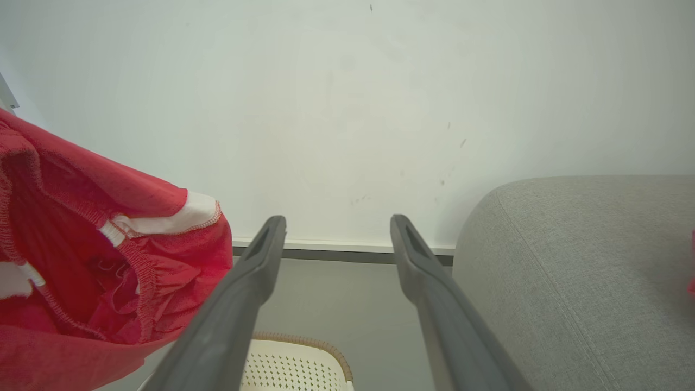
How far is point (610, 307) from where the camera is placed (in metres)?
0.228

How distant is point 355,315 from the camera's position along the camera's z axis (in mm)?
640

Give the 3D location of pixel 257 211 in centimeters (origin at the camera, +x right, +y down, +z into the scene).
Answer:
(-25.5, 0.8, 74.4)

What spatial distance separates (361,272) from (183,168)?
55.7cm

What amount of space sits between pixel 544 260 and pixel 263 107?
572 millimetres

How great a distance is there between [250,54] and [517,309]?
62.1 centimetres

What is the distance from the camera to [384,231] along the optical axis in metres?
0.701

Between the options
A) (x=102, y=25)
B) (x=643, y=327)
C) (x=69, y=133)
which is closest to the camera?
(x=643, y=327)

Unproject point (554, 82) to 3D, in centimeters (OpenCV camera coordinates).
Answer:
(36.6, -22.3, 47.3)

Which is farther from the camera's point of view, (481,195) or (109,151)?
(109,151)

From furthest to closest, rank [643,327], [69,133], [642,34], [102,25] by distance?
[69,133]
[102,25]
[642,34]
[643,327]

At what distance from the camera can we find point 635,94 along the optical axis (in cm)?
45.7

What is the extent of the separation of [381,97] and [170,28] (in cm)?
45.0

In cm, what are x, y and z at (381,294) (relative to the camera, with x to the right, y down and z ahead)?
(8.2, 21.8, 68.2)

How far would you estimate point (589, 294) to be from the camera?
24.6 centimetres

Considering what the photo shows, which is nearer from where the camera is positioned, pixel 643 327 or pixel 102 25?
pixel 643 327

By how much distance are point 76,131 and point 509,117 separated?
107.4 centimetres

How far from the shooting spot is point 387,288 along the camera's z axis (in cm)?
69.4

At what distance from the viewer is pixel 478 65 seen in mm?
482

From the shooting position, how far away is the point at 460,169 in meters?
0.584

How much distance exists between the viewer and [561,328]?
243 millimetres

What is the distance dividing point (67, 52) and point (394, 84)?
2.499 feet
